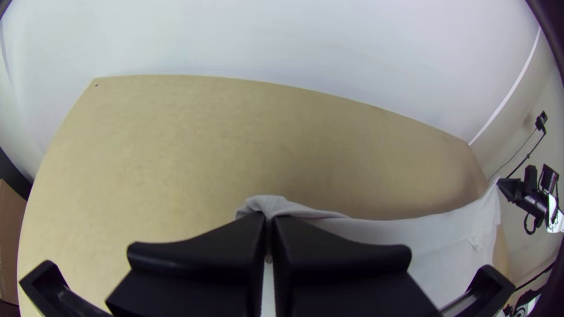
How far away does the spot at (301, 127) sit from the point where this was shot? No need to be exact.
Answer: 12 in
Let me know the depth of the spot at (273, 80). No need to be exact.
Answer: 14 in
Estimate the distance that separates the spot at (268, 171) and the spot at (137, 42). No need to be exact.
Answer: 12 in
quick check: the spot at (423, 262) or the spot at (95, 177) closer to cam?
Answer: the spot at (95, 177)
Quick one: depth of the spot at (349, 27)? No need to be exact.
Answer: 11 in
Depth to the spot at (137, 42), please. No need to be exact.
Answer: 10 in
